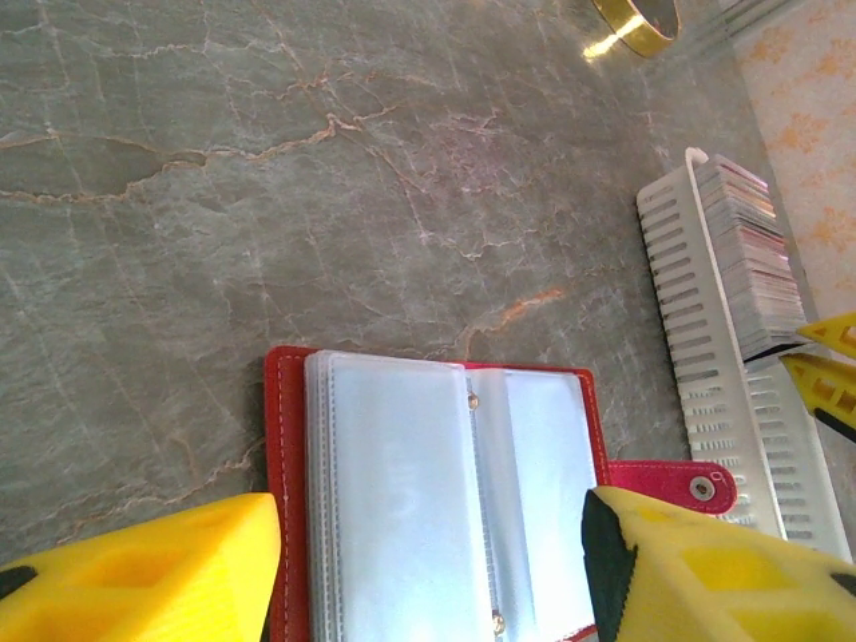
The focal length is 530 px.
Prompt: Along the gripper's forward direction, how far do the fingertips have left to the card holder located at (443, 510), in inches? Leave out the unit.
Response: 2.0

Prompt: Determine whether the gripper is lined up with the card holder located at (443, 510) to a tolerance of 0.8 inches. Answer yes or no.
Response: no

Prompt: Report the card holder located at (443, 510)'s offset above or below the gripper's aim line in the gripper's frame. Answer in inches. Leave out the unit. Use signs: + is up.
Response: -1.9

